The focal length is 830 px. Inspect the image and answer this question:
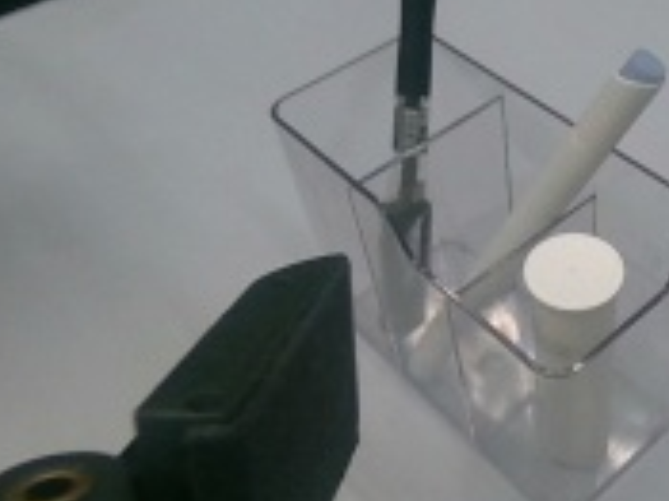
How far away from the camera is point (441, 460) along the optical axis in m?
0.284

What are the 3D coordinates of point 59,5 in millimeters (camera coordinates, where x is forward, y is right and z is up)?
(540, -158, 145)

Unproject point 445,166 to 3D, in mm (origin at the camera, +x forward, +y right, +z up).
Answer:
(262, 35, 27)

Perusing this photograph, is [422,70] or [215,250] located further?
[215,250]

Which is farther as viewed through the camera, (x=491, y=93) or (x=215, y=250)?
(x=215, y=250)

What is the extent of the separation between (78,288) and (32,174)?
0.280ft

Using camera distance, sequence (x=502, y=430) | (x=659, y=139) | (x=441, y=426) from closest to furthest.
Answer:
(x=502, y=430) → (x=441, y=426) → (x=659, y=139)

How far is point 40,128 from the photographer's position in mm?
457

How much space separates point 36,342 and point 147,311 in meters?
0.043

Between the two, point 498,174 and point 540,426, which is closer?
point 540,426

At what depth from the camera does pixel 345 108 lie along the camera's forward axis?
0.913 ft

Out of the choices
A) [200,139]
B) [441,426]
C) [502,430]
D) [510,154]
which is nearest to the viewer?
[502,430]

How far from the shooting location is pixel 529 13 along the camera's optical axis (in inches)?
17.93

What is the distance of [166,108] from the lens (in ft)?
1.479

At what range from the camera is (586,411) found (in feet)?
0.703

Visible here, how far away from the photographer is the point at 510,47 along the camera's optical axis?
0.437 m

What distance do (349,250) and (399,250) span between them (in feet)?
0.135

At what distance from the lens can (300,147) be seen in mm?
257

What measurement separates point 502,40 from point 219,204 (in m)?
0.176

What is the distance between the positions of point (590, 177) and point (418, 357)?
0.087m

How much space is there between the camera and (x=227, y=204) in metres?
0.393

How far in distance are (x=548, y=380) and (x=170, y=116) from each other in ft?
0.983

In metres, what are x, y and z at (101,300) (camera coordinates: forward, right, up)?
(0.368, -0.092, -0.021)
